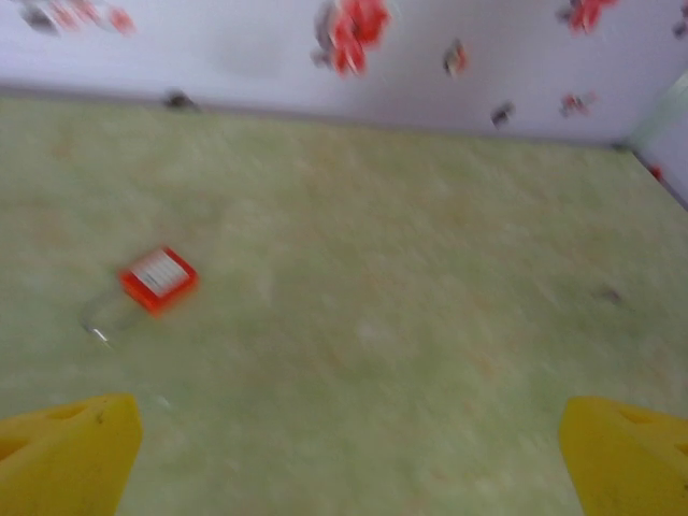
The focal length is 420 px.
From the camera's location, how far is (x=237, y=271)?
14.88 inches

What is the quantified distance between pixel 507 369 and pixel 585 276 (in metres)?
0.201

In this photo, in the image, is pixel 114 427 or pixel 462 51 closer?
pixel 114 427

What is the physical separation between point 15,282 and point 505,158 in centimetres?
60.9

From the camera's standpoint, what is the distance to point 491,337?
16.23 inches

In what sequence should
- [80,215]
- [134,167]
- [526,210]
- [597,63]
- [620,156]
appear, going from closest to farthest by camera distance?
[80,215] < [134,167] < [526,210] < [597,63] < [620,156]

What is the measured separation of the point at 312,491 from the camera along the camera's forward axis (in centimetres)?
28.5

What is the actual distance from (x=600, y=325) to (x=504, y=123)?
37.2 centimetres

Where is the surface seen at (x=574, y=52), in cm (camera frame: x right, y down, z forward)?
(33.9, -30.3, 61.6)

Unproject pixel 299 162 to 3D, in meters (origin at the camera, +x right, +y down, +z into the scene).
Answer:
(-0.052, -0.111, 0.495)

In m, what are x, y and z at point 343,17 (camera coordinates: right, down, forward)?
(-0.001, -0.282, 0.493)

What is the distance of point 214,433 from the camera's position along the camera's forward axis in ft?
0.955

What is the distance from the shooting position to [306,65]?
0.526 m

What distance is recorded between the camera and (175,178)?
426 mm

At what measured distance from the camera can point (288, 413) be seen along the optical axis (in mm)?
314

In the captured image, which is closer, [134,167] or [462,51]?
[134,167]

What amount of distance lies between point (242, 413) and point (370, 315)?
0.142 m

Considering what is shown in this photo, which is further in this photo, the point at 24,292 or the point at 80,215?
the point at 80,215

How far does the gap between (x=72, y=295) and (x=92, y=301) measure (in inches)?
0.63

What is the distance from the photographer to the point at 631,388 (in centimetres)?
42.1

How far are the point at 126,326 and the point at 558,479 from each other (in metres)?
0.364

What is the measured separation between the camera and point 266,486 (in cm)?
28.0

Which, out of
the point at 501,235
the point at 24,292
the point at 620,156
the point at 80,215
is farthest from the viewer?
the point at 620,156
